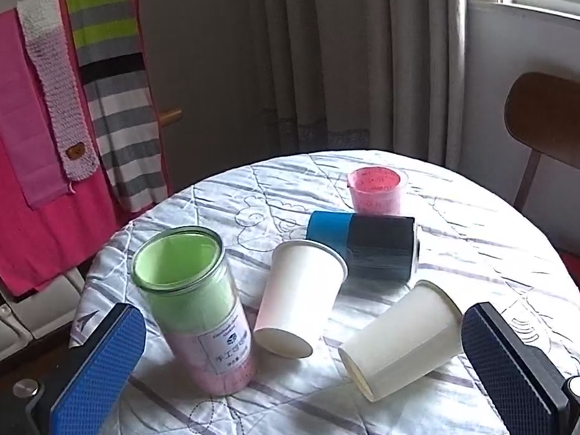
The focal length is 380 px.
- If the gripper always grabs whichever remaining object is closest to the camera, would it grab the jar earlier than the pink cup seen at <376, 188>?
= yes
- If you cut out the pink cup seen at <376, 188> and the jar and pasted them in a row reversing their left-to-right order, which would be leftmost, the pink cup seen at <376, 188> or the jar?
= the pink cup
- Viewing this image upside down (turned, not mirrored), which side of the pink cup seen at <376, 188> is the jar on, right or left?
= right
